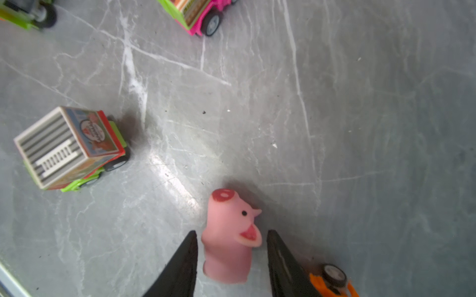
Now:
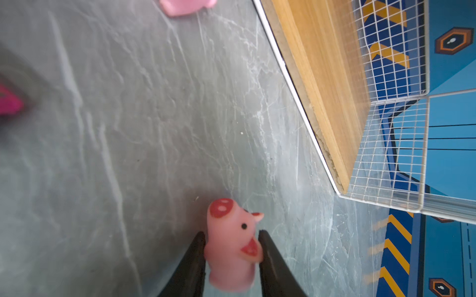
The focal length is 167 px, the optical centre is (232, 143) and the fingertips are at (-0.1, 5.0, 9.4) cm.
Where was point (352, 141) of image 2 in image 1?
out of view
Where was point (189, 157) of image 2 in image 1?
[351, 16]
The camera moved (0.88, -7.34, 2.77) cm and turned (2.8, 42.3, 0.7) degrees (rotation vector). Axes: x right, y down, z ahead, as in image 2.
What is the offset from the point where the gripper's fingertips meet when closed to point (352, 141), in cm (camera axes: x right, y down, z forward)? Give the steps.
Match in image 1: out of view, so can't triangulate
Estimated depth ≈ 24.1 cm
Right of the camera = (x - centre x) × depth / focal length = (352 - 232) × 24.1 / 167 = 17.3 cm
Down from the camera = (y - centre y) × depth / focal length = (141 - 143) × 24.1 / 167 = -0.3 cm
From the fingertips = (right, down, depth) - fingertips = (17.3, -0.3, 24.1) - (-0.1, 5.0, 9.4) = (17.4, -5.3, 14.7) cm
Between the fingers? no
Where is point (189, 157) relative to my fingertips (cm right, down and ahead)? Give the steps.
Match in image 1: (351, 16)
Lens distortion: small
Corrected for the turn = (351, 16) rotated by (-2.8, -42.3, -0.7) degrees = (210, 49)
Disparity in y = 49 - 157 = -108 px
Pixels from centre = 49 - 143 = -94 px
Depth = (focal length × move down - pixels from centre × move ahead) / disparity = (167 × (-7.34) - (-94) × 2.77) / (-108) = (-1225.78 - (-260.38)) / (-108) = -965.4 / (-108) = 8.9 cm
Right of the camera = (x - centre x) × depth / focal length = (189 - 232) × 8.9 / 167 = -2.3 cm
Down from the camera = (y - centre y) × depth / focal length = (157 - 143) × 8.9 / 167 = 0.7 cm
From the fingertips = (right, down, depth) - fingertips = (-2.3, 0.7, 8.9) - (-0.1, 5.0, 9.4) = (-2.2, -4.3, -0.5) cm
Between the fingers? no
